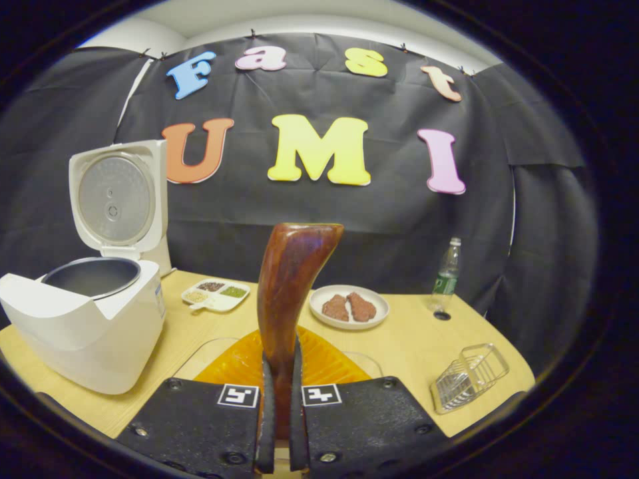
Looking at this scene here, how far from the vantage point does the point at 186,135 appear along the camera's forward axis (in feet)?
1.932

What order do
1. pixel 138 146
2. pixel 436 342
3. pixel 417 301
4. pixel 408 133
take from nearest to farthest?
pixel 138 146
pixel 436 342
pixel 417 301
pixel 408 133

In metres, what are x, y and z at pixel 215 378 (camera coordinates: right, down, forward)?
(-0.043, 0.073, 0.068)

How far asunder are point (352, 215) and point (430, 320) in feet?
1.481

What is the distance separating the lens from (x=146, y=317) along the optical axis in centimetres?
20.9

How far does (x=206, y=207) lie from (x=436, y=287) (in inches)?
31.69

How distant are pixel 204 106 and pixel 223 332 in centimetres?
87.7

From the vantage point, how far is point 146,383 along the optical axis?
0.522 feet

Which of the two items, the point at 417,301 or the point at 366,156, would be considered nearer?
the point at 417,301

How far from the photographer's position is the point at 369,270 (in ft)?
2.415

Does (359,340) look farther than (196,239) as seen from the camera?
No

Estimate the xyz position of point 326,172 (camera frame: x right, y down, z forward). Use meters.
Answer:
(0.031, -0.258, 0.698)

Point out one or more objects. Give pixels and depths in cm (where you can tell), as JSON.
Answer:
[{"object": "bottle", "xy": [446, 273], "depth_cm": 50.7}, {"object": "counter", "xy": [417, 346], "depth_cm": 37.4}, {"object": "wooden spoon", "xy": [294, 279], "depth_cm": 8.0}, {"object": "wire holder", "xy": [470, 376]}, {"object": "small divided dish", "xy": [217, 294], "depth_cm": 49.9}, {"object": "rice cooker", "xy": [84, 326]}]

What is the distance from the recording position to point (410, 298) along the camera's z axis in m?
0.632

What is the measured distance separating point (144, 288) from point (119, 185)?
21.6 cm

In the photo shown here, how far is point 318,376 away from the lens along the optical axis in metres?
0.081

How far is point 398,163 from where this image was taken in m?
0.703

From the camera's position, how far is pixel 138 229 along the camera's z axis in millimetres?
272
